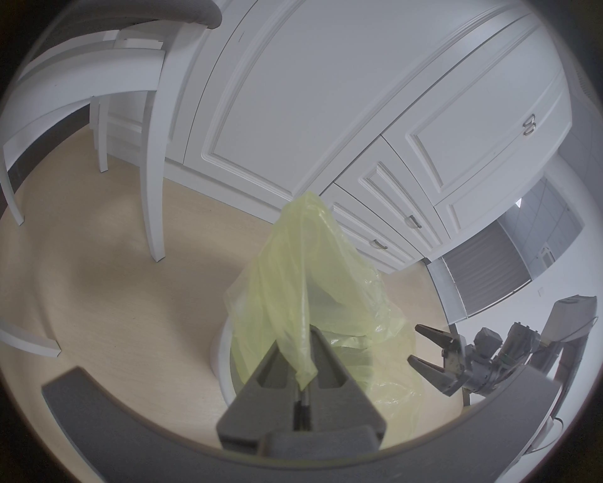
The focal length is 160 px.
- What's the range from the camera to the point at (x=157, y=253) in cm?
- about 27.6 cm
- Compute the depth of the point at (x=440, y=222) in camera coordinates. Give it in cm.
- about 59.2 cm
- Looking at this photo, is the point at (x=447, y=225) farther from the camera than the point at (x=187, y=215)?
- yes
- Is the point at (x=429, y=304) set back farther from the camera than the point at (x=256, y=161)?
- yes
